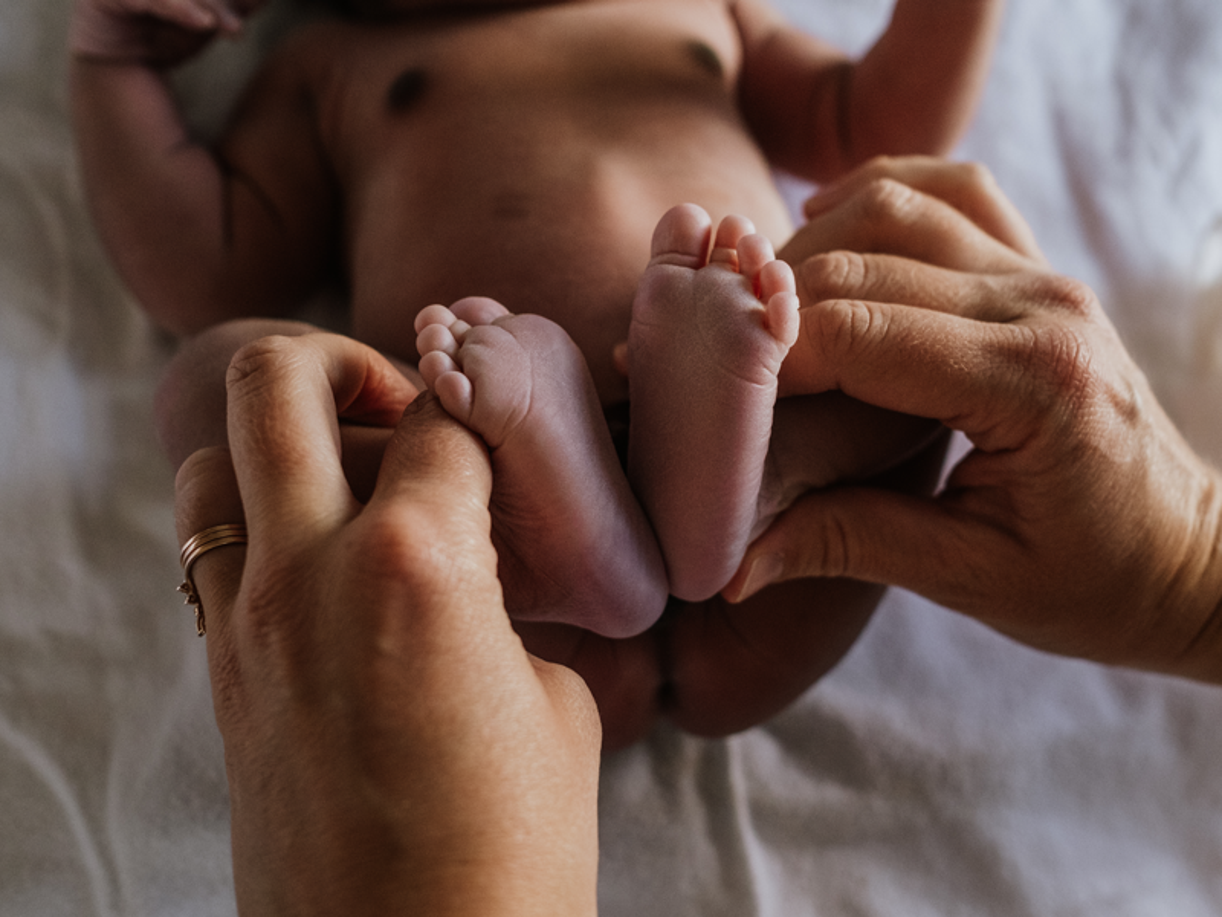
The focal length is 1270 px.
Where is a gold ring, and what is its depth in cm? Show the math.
Location: (197, 554)
Edge pixels: (196, 633), (219, 526)
Size in pixels = sqrt((219 - 196)^2 + (633 - 526)^2) = 109 px
True size ≈ 1.8 cm
Depth = focal length * true size / size in pixels = 1270 * 1.8 / 109 = 21.0 cm
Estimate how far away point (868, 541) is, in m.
0.254
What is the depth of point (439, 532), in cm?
18.4
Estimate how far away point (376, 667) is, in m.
0.176
